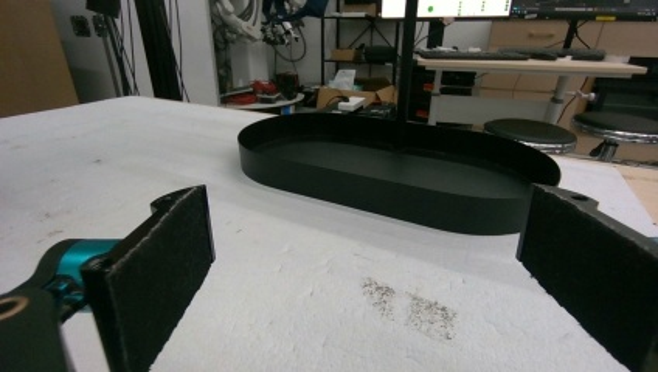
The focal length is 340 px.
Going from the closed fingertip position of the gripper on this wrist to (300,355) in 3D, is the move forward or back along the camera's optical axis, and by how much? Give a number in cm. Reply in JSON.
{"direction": "forward", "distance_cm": 3.6}

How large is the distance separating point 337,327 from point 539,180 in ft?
0.772

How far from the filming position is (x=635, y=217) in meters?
0.258

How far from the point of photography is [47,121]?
0.496 meters

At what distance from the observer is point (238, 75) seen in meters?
2.721

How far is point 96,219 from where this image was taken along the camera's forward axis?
0.250 metres

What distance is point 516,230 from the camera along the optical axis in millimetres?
233

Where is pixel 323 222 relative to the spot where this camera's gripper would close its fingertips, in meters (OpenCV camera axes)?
(-0.012, 0.021, 0.135)

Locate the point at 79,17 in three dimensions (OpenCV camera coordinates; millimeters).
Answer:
(-1363, -921, 1835)

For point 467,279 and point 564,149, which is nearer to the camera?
point 467,279

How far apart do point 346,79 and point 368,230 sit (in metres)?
2.328

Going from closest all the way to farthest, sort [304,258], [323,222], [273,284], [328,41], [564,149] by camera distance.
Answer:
[273,284] < [304,258] < [323,222] < [564,149] < [328,41]

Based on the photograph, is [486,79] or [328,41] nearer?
[486,79]

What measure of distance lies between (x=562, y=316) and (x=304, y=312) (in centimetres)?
13.0

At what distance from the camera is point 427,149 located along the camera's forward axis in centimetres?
37.9

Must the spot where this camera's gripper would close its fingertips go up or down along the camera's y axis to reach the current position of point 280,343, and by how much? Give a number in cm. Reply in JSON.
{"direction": "down", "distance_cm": 6.6}

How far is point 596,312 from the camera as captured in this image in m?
0.064

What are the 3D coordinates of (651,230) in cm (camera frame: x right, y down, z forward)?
(23.2, 3.2, 24.2)

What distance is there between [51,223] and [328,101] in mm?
1980

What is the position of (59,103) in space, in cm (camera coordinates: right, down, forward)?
(-133.6, -41.0, 166.3)

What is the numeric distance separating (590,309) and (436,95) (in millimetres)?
1872

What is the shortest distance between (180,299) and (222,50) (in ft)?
9.266

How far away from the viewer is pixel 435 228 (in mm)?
241

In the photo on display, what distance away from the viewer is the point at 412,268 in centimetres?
20.2

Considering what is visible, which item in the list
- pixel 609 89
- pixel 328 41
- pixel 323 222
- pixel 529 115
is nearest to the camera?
pixel 323 222

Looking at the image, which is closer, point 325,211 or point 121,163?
point 325,211

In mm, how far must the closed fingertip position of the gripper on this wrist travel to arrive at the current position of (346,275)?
96
